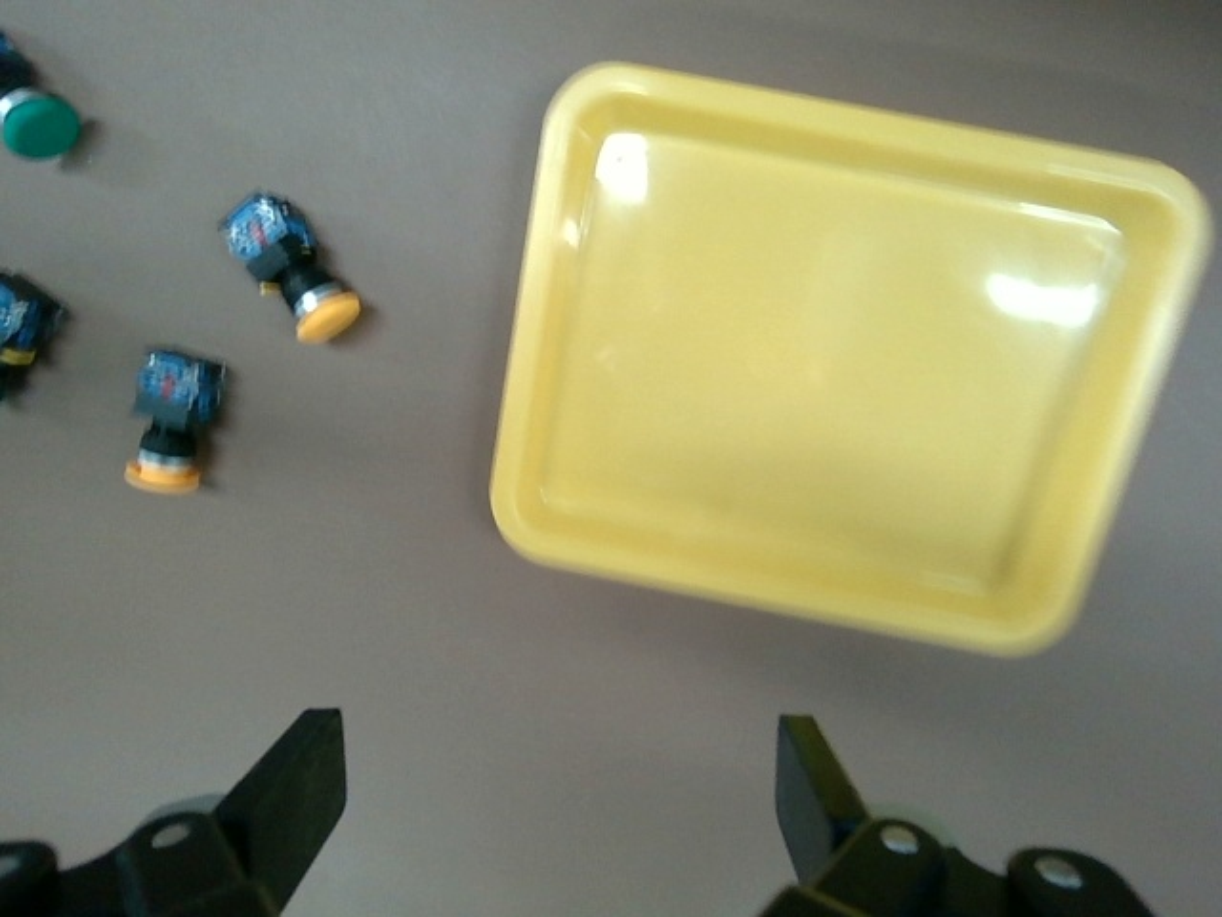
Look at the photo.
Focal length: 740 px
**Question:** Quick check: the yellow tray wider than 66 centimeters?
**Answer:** Nope.

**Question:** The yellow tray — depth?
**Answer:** Approx. 41.4 centimeters.

